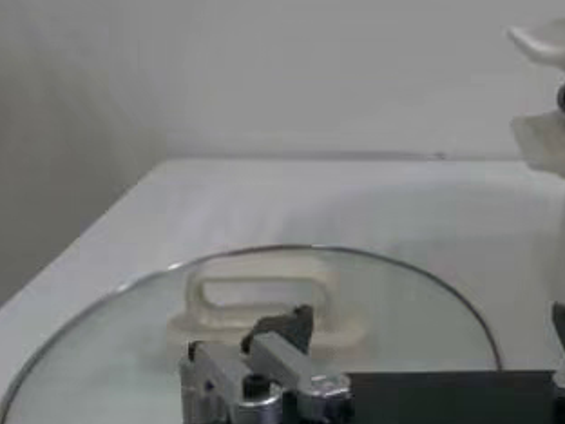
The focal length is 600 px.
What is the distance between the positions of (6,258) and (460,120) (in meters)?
0.608

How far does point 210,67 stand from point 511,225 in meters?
0.379

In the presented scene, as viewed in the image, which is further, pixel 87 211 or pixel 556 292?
pixel 87 211

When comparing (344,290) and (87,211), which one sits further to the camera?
(87,211)

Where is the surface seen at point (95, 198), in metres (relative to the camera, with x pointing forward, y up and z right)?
(0.793, 0.018, -0.224)

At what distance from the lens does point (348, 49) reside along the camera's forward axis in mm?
654

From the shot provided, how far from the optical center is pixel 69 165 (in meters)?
0.781

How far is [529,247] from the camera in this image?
1.588 ft

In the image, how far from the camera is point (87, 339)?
1.398ft

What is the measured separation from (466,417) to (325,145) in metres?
0.571

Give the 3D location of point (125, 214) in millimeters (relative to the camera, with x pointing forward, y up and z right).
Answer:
(608, -1, -144)

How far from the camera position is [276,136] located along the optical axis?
714 mm

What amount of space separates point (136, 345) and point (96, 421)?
0.066 m

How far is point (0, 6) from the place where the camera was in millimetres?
712

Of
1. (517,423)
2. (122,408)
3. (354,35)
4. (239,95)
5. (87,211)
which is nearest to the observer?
(517,423)

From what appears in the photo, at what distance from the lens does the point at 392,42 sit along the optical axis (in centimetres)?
64.0

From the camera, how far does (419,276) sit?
0.452m
